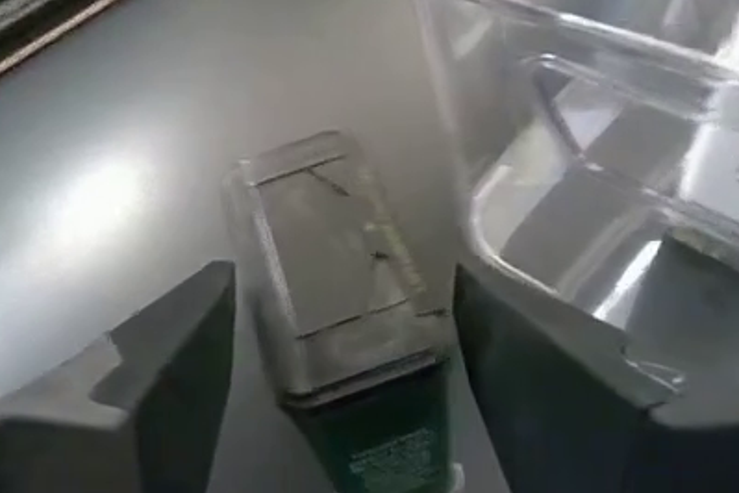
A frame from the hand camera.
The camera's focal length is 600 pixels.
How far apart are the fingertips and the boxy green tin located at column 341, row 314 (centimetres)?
0.9
